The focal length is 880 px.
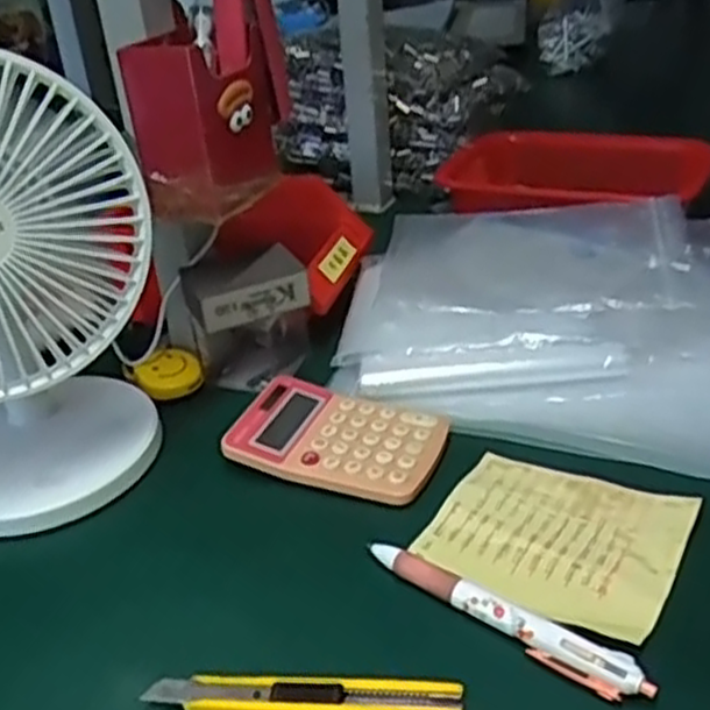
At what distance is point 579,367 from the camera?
0.53 metres

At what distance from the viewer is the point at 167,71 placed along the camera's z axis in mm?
465

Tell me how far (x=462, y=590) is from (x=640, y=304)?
231 mm

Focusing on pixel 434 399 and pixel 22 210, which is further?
pixel 434 399

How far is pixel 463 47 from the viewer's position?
2.688ft

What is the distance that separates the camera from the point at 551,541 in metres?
0.43

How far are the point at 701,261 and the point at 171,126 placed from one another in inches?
13.93

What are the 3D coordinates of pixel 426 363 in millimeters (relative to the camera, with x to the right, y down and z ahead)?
(44, 5, 538)

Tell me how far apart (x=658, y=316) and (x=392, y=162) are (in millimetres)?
384

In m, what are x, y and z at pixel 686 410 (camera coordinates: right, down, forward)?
(0.192, 0.032, 0.506)

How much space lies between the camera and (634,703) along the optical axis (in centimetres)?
34.8

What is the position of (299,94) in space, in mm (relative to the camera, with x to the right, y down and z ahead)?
(-53, -250, 850)

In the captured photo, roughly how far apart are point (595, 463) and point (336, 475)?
5.71 inches

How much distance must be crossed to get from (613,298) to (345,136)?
0.39m

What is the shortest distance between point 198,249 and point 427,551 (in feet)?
0.78

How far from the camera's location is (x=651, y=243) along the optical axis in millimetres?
588

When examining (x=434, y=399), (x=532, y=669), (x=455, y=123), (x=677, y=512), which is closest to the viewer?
(x=532, y=669)

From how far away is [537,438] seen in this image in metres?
0.50

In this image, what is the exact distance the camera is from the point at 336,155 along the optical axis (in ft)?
2.82

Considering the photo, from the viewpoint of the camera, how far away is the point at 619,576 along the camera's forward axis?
0.41 metres

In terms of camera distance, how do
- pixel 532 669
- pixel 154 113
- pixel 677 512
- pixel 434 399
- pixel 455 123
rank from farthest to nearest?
pixel 455 123 > pixel 434 399 > pixel 154 113 > pixel 677 512 > pixel 532 669

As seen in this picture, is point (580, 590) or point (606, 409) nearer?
point (580, 590)

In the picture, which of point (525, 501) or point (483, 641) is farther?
point (525, 501)
